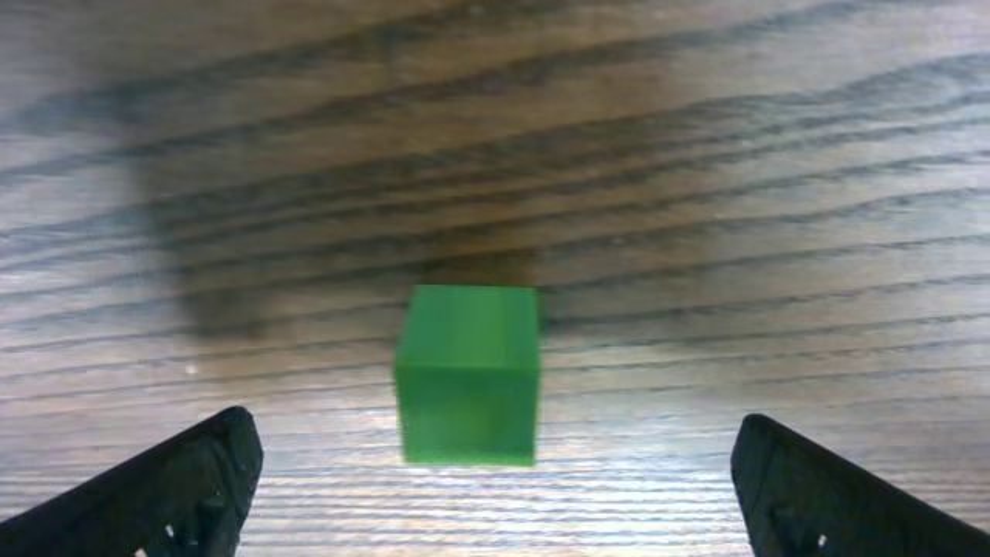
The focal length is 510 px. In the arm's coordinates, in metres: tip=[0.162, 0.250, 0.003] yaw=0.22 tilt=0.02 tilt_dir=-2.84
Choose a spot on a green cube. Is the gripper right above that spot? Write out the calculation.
Green cube: pixel (469, 373)
Going straight down, the gripper lands at: (494, 439)
Error right in the picture: about -0.004 m
Error up in the picture: about 0.018 m
Picture right, in the arm's axes = (cos(yaw), sin(yaw)) = (cos(0.22), sin(0.22)) = (0.976, 0.218)
Picture up, in the arm's axes = (-sin(yaw), cos(yaw)) = (-0.218, 0.976)
Move = error right * picture right + error up * picture up = -0.004 * (0.976, 0.218) + 0.018 * (-0.218, 0.976) = (-0.008, 0.017) m
Goal = tip + move = (0.162, 0.250) + (-0.008, 0.017) = (0.154, 0.267) m
Distance to move = sqrt((-0.008)^2 + 0.017^2) = 0.019 m
Lined up (within 0.02 m)? 0.019 < 0.02, so yes
